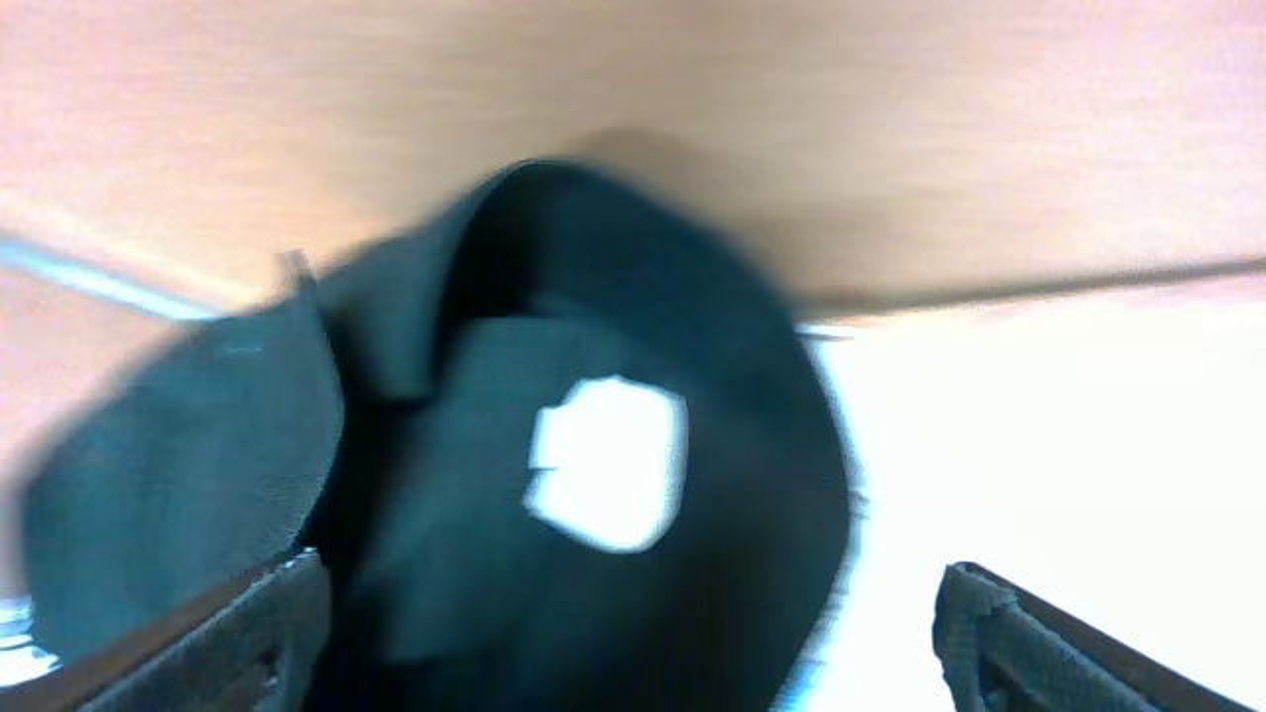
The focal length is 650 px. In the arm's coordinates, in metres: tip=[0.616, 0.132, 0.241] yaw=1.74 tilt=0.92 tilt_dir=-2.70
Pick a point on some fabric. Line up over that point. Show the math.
Fabric: pixel (323, 426)
Going straight down, the gripper lands at: (686, 598)
Offset right in the image ≈ -0.075 m
Offset up in the image ≈ 0.035 m
Image right, in the arm's axes = (cos(yaw), sin(yaw)) = (cos(1.74), sin(1.74)) = (-0.168, 0.986)
Image up, in the arm's axes = (-sin(yaw), cos(yaw)) = (-0.986, -0.168)
Move = offset right * image right + offset up * image up = -0.075 * (-0.168, 0.986) + 0.035 * (-0.986, -0.168) = (-0.022, -0.080) m
Target = tip + move = (0.616, 0.132) + (-0.022, -0.080) = (0.594, 0.052) m
Distance to move = sqrt((-0.022)^2 + (-0.080)^2) = 0.083 m
Already lined up (within 0.02 m)? 0.083 >= 0.02, so no
